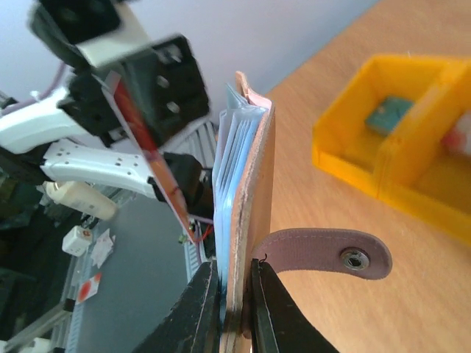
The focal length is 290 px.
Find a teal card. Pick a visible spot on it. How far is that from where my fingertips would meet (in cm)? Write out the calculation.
Where the fingertips would meet: at (235, 276), depth ≈ 9.5 cm
Teal card: at (388, 110), depth ≈ 41.9 cm
Forward = object depth - fingertip depth = 41.9 - 9.5 = 32.4 cm
Right of the fingertips ≈ 22.5 cm
Down from the fingertips ≈ -12.7 cm
Distance = √(forward² + right² + down²) = √(32.4² + 22.5² + (-12.7)²) = 41.4 cm
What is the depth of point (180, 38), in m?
0.227
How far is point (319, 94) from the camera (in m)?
0.568
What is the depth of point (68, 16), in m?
0.187
